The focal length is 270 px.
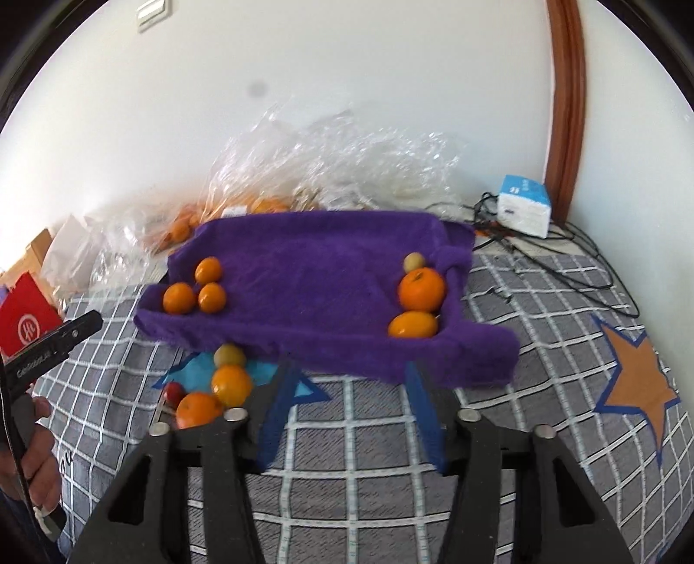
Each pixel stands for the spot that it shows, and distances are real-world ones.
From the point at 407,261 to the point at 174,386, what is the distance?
10.12 inches

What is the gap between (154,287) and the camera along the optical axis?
253mm

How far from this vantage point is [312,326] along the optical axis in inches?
9.56

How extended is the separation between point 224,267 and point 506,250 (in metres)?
0.379

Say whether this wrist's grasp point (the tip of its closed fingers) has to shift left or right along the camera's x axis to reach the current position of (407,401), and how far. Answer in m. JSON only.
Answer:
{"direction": "right", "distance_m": 0.040}

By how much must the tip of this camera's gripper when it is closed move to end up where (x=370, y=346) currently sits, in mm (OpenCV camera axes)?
(12, 0, 58)

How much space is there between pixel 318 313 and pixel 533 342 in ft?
0.669

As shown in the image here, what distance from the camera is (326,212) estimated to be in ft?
1.129

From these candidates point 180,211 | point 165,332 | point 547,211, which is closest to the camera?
point 165,332

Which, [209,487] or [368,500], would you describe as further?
[368,500]

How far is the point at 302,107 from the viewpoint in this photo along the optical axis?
374 mm

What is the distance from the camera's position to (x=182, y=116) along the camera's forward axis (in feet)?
1.160

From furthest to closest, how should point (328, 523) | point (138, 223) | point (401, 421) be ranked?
point (138, 223) > point (401, 421) > point (328, 523)

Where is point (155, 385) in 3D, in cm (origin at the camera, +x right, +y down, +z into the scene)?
(-19.3, 8.9, 19.9)

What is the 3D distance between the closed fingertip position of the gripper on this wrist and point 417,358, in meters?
0.072

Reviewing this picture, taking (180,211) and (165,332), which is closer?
(165,332)

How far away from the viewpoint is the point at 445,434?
2.69 inches

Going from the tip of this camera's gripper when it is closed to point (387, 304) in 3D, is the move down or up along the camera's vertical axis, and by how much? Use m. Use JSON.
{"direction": "up", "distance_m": 0.028}

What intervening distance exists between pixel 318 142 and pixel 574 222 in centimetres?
54.2

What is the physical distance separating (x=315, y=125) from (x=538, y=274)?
40.6 cm

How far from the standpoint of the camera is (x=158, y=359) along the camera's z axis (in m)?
0.222

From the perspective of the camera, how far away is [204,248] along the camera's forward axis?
0.335 meters

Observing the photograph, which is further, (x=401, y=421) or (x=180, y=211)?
(x=180, y=211)

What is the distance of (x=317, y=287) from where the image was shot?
281 millimetres

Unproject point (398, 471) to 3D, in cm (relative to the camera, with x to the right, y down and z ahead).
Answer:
(3.1, 11.6, 14.7)

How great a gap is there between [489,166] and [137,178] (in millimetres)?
765

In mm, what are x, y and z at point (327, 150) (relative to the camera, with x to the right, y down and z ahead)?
(-41, -237, 392)
